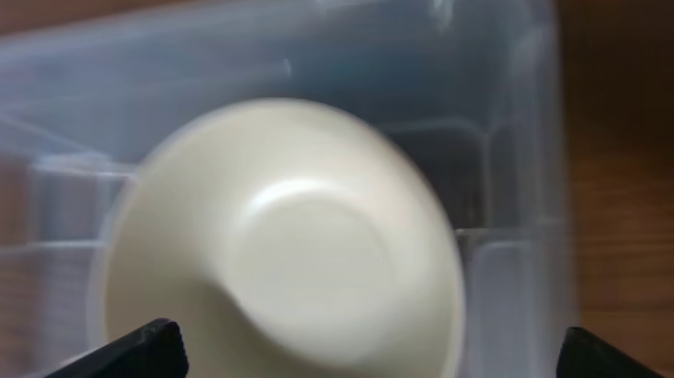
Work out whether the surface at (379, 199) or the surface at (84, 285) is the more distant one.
the surface at (84, 285)
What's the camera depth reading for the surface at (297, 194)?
around 23.7 cm
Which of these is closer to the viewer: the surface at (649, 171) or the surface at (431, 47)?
the surface at (431, 47)
